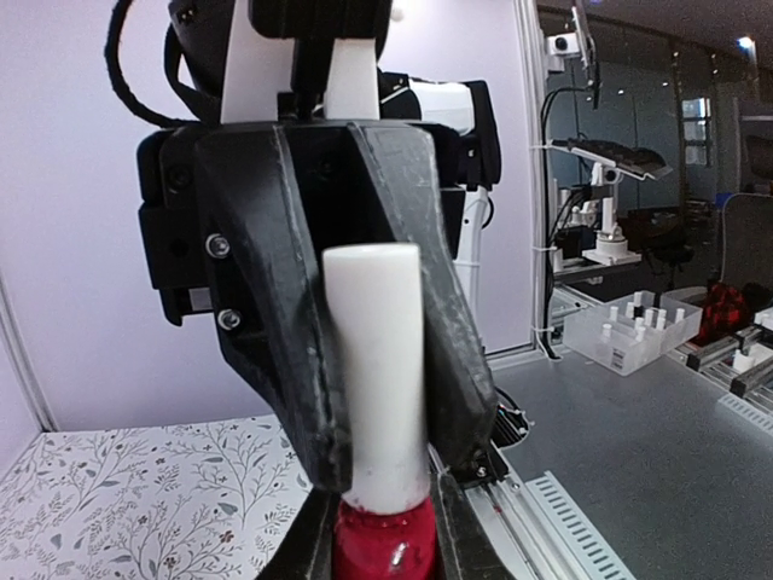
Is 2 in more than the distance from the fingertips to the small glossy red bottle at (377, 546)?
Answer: yes
